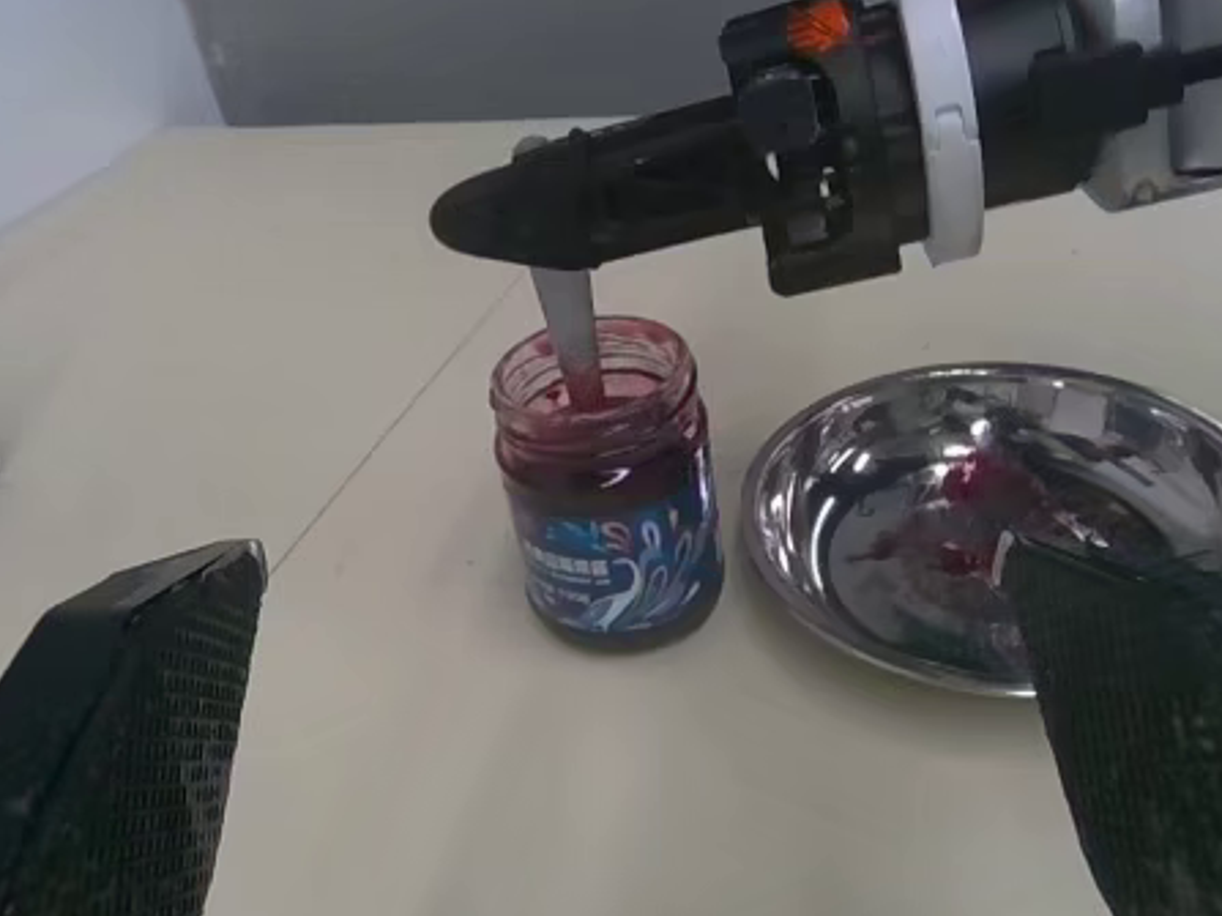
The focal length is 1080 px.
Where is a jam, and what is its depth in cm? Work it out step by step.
Position in the image: (611, 479)
Edge pixels: (513, 508), (708, 463)
Size in the image = sqrt((708 - 513)^2 + (508 - 463)^2) = 200 px
Actual size: about 5.2 cm
Distance from the camera = focal length * actual size / size in the image = 1080 * 5.2 / 200 = 28.1 cm
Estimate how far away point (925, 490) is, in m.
0.322
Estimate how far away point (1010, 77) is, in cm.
20.0
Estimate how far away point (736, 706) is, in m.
0.278
